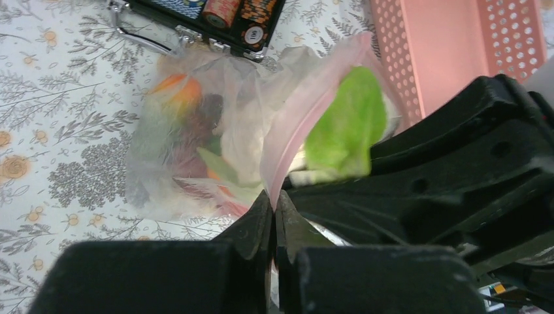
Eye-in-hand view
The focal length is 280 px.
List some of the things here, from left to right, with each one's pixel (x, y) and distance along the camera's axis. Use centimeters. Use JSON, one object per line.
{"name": "poker chip", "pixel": [255, 35], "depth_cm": 38.7}
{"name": "pink plastic basket", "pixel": [430, 50], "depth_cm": 45.4}

